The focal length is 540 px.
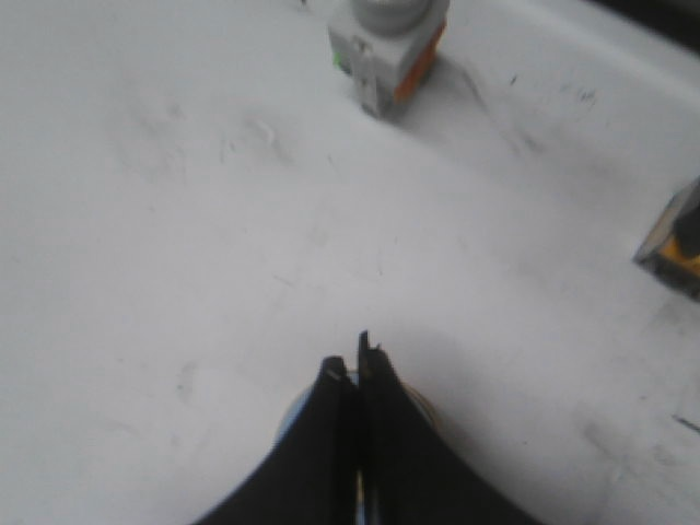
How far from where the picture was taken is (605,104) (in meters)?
0.231

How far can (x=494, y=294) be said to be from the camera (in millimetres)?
215

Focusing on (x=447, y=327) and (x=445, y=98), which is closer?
(x=447, y=327)

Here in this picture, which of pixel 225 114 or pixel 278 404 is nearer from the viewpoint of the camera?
pixel 278 404

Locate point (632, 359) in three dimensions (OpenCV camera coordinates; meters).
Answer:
(0.108, 0.041, 0.206)

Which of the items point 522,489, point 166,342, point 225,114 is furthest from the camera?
point 225,114

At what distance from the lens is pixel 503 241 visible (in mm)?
220

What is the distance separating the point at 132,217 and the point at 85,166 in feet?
0.109

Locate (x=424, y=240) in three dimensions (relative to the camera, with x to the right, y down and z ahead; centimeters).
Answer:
(3.2, -0.4, 22.3)

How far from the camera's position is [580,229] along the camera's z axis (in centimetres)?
21.9

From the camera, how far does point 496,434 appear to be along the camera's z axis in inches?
7.98

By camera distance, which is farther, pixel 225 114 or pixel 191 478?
pixel 225 114

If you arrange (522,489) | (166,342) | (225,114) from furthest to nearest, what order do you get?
(225,114)
(166,342)
(522,489)

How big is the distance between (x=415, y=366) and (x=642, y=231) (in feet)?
0.348

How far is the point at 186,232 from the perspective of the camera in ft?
0.756

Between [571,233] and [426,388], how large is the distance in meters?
0.086

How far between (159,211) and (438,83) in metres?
0.134

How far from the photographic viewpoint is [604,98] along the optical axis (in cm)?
23.1

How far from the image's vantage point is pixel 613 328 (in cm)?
20.9

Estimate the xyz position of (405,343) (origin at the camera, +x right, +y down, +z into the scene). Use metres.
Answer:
(0.023, 0.037, 0.213)

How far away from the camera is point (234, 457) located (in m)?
0.207

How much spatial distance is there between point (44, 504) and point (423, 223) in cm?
18.4

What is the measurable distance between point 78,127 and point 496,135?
0.610 ft
